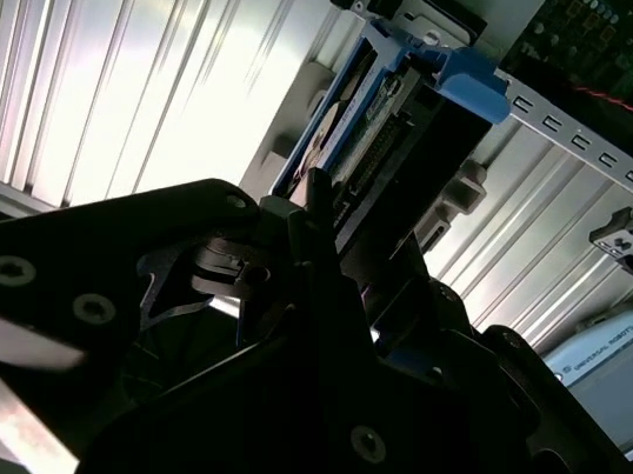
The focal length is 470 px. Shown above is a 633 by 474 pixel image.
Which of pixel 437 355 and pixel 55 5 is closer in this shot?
pixel 437 355

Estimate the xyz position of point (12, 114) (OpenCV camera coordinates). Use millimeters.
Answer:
(-297, -119, 454)

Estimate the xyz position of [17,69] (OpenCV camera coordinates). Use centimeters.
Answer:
(-27.8, -15.5, 43.4)

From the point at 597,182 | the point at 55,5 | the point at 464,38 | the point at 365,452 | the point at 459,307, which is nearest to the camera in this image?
the point at 365,452

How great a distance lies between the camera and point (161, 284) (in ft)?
0.320

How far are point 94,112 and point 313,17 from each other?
22.7cm

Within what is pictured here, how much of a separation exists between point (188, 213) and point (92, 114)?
41.6 centimetres

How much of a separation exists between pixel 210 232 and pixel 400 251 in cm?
6.4

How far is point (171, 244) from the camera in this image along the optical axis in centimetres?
9.2

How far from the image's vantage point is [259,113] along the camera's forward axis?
446mm

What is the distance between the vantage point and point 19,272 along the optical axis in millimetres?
70

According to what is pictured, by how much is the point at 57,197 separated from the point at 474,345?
0.507 metres

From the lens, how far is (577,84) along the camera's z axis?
0.889ft

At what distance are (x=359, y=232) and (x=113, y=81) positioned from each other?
38.8 centimetres

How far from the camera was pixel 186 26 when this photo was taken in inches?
16.17

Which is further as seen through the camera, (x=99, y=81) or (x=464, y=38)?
(x=99, y=81)

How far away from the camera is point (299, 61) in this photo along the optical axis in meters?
0.422

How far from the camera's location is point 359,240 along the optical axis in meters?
0.137

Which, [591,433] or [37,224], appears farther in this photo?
[591,433]

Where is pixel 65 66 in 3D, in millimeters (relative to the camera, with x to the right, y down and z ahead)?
(-231, -157, 431)

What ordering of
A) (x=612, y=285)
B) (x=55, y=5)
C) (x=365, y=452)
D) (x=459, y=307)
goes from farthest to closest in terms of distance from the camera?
(x=612, y=285)
(x=55, y=5)
(x=459, y=307)
(x=365, y=452)

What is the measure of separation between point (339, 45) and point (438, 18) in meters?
0.181

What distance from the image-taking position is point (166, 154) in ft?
1.540
